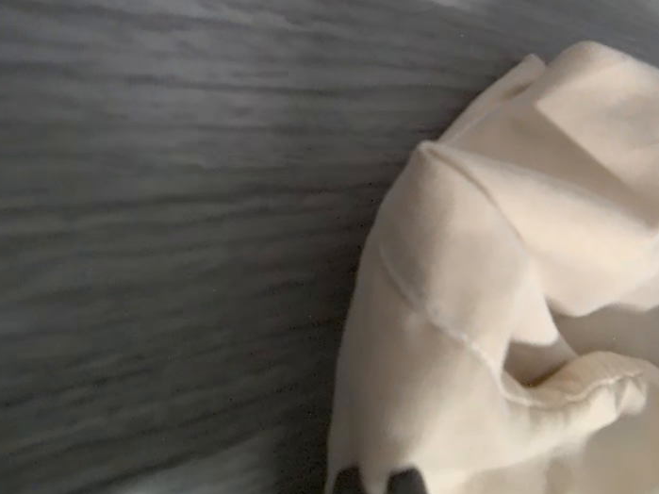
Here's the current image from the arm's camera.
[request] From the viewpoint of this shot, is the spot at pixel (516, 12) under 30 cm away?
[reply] yep
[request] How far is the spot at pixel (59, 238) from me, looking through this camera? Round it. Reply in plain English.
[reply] 8 cm, roughly.
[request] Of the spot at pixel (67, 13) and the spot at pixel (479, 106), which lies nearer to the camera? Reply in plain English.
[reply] Pretty sure it's the spot at pixel (67, 13).
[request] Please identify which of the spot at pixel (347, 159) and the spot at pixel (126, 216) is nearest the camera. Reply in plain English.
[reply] The spot at pixel (126, 216) is in front.
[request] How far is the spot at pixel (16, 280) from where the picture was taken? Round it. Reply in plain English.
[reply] 8 cm from the camera.
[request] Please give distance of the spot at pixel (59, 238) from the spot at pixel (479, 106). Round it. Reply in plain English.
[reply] approx 8 cm
